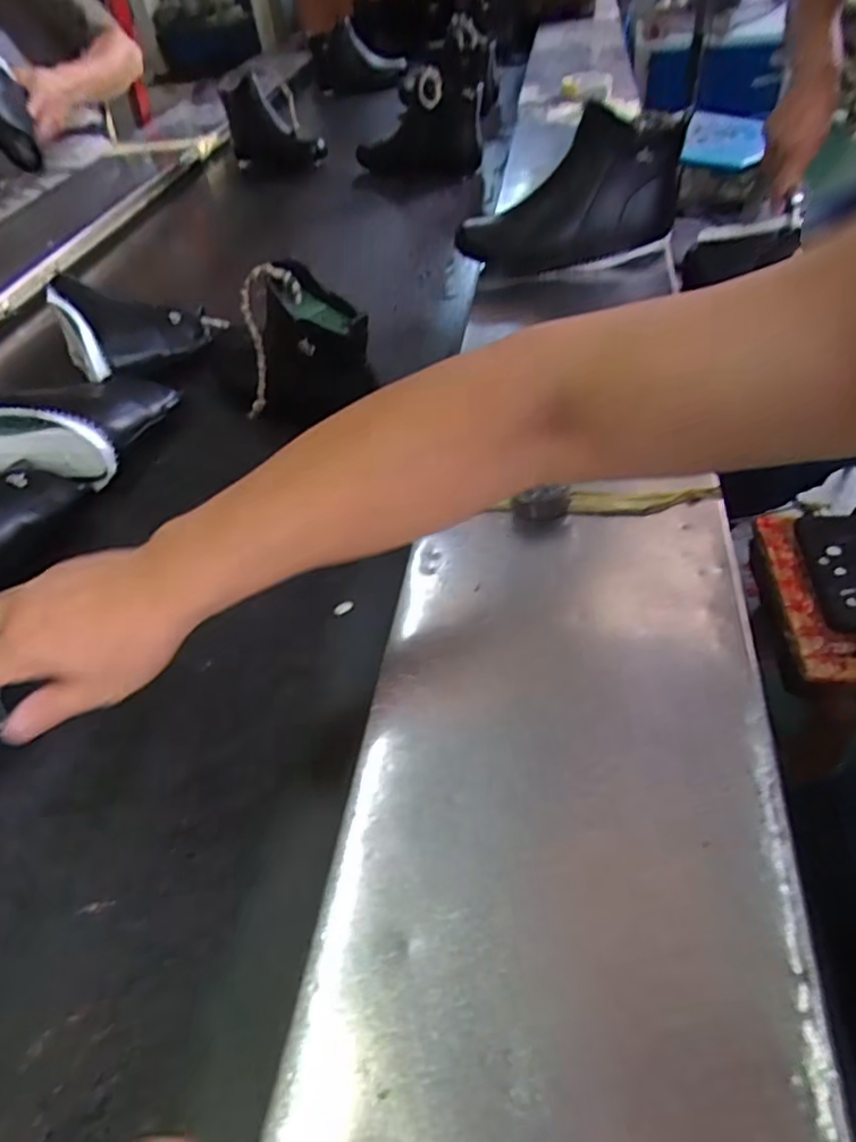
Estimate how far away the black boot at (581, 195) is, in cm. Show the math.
Endpoints: (515, 277), (688, 110)
Physical size ≈ 29.3 cm
Size in pixels = √((688 - 515)² + (277 - 110)²) = 240 px
Focal length ≈ 660 px
Distance = focal length × physical size / size in pixels = 660 × 29.3 / 240 = 80.6 cm
